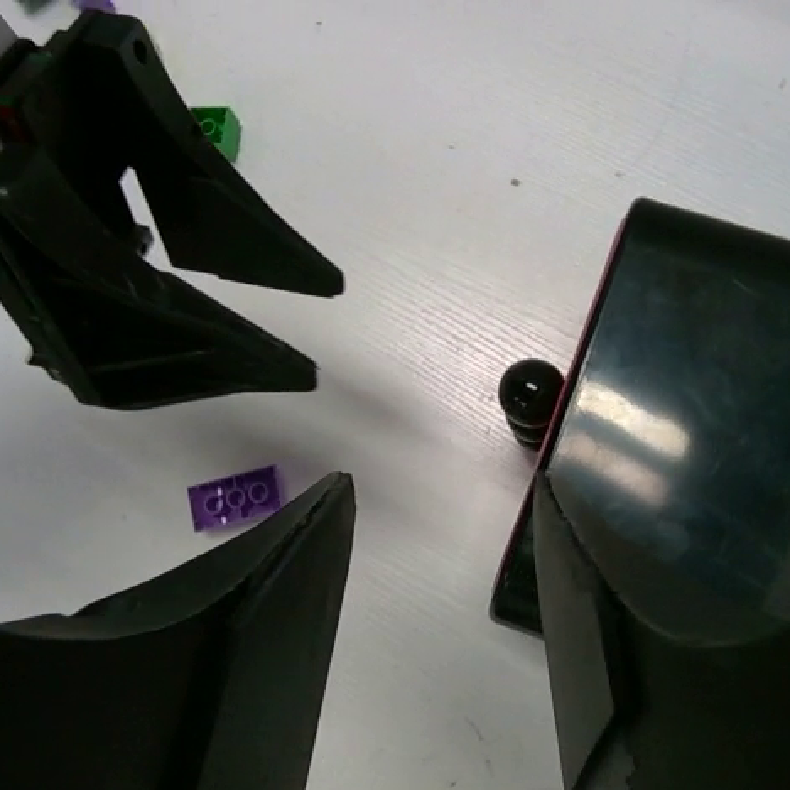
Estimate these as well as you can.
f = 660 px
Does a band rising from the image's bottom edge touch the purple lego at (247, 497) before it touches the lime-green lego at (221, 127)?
yes
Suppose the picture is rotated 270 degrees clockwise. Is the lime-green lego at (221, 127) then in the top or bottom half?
bottom
